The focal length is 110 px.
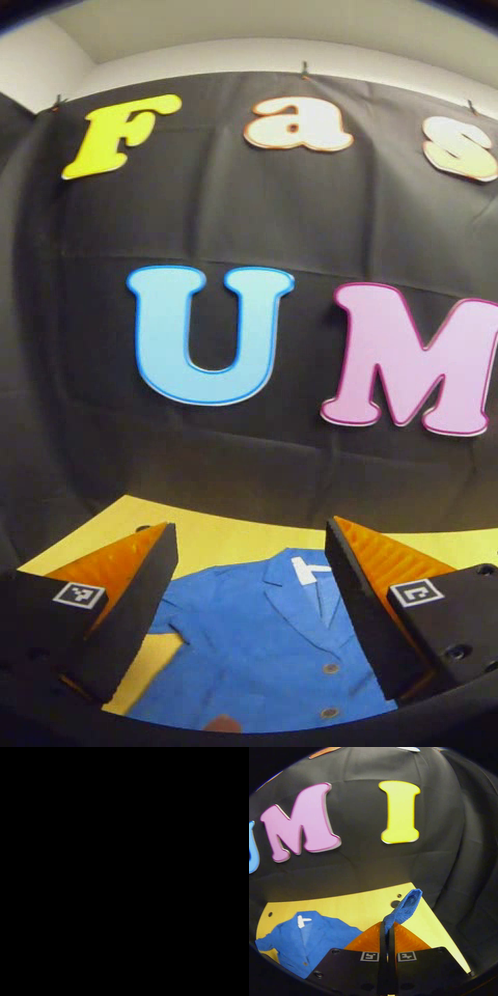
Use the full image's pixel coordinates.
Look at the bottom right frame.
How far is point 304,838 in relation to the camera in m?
0.348

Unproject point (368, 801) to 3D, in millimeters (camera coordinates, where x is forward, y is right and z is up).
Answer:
(309, -23, 274)

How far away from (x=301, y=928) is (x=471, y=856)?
1.032m

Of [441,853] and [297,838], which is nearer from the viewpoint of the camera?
[297,838]

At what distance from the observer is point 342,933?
1.212 ft

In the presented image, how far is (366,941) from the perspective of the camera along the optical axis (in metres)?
0.085

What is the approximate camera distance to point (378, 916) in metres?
0.458

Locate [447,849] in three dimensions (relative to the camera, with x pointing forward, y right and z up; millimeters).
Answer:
(502, 406, 145)

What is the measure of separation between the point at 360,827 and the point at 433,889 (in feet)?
2.148

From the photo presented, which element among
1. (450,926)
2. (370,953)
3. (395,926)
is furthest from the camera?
(450,926)

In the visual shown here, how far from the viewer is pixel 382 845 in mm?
437

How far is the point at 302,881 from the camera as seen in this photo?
1.630ft

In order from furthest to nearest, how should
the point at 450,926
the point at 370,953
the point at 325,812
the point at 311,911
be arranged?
the point at 450,926 > the point at 311,911 > the point at 325,812 > the point at 370,953

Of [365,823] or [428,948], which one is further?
[365,823]

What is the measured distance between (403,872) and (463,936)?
77.4 centimetres

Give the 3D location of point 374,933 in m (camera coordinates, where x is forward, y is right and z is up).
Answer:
(0.101, 0.000, -0.075)

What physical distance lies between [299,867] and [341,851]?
0.234 m

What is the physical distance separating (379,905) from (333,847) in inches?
14.40

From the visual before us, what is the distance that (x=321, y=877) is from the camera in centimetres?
50.1

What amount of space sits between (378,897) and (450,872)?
0.509m

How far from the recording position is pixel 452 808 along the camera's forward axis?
357mm

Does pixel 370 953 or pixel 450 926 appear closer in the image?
pixel 370 953

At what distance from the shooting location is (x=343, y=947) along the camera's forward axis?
313mm
